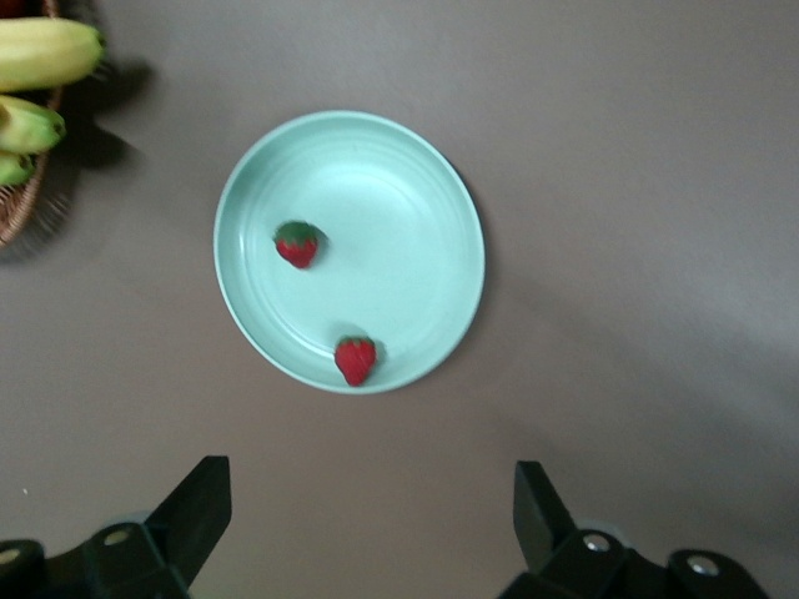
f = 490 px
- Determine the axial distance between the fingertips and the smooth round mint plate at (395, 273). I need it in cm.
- 19.8 cm or so.
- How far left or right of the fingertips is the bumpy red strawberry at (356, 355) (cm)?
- 2.4 cm to the left or so.
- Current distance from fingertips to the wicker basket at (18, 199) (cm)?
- About 40.2 cm.
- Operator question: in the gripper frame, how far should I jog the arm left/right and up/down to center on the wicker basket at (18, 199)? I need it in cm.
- In the gripper's frame, pointing the fingers straight at the wicker basket at (18, 199) calls for a shift of 30.1 cm to the left and 12.8 cm up.
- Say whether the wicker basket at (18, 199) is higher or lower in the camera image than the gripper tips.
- In the camera image, the wicker basket at (18, 199) appears higher than the gripper tips.
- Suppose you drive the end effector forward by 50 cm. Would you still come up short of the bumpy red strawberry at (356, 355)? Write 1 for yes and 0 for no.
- 0
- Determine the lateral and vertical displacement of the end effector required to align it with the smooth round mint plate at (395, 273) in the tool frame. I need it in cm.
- Move the gripper 0.4 cm to the right and 6.8 cm up.
